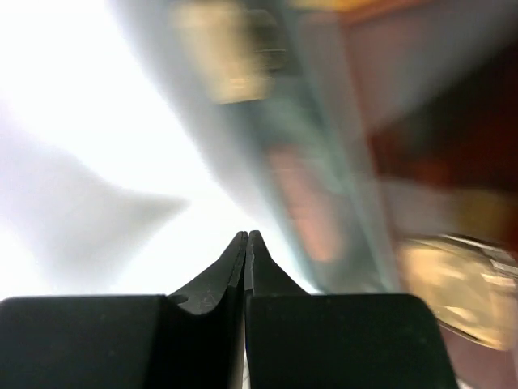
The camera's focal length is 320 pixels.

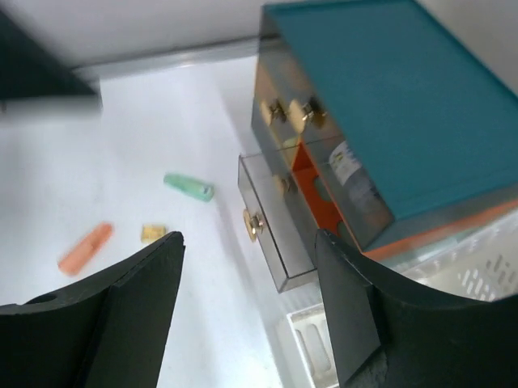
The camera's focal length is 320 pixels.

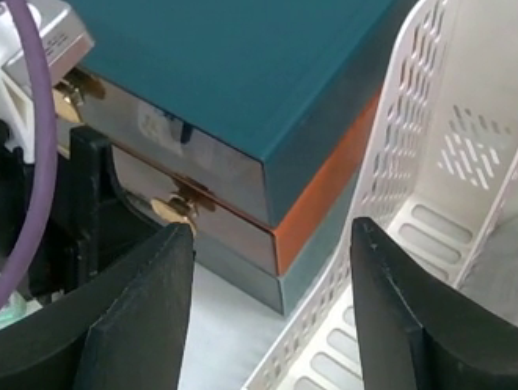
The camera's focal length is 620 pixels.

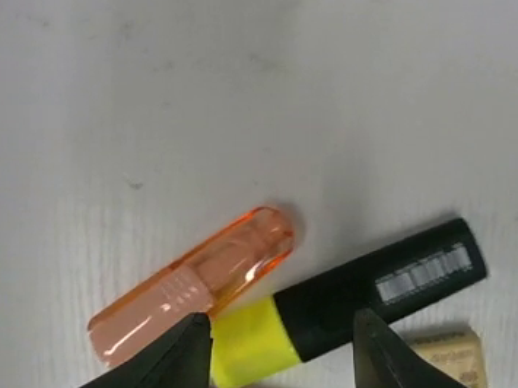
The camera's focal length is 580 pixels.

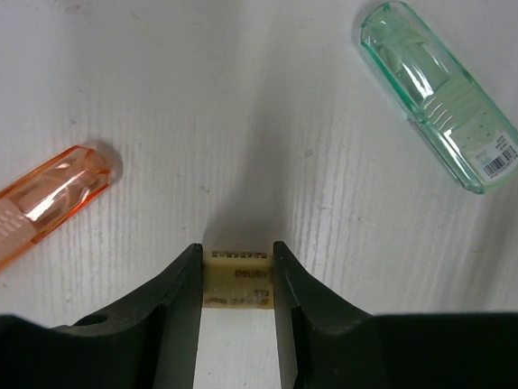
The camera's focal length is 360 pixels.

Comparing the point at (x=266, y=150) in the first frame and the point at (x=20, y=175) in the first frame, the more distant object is the point at (x=266, y=150) in the first frame.
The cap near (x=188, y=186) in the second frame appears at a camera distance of 51.6 centimeters.
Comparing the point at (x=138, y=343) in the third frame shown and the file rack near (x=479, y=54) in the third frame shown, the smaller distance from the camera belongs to the point at (x=138, y=343) in the third frame shown.
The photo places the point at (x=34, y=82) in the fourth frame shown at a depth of 22.0 centimeters.
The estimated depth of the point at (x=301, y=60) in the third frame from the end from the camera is 36.6 centimeters.
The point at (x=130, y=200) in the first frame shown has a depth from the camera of 15.4 centimeters.
